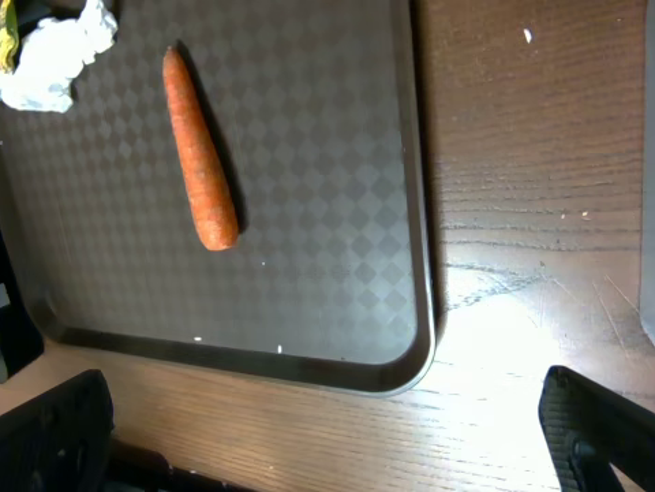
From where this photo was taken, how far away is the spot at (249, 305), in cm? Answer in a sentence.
The camera sees the spot at (249, 305) at a depth of 32.9 centimeters.
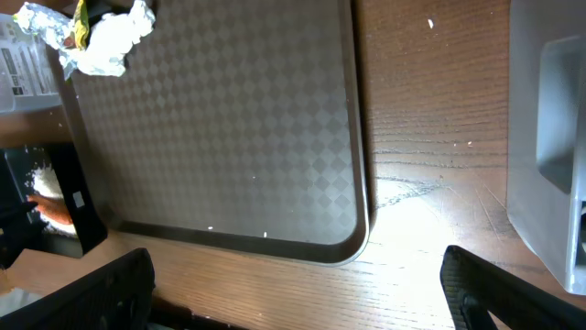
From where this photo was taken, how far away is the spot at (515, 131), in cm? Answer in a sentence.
The camera sees the spot at (515, 131) at a depth of 19.8 centimeters.
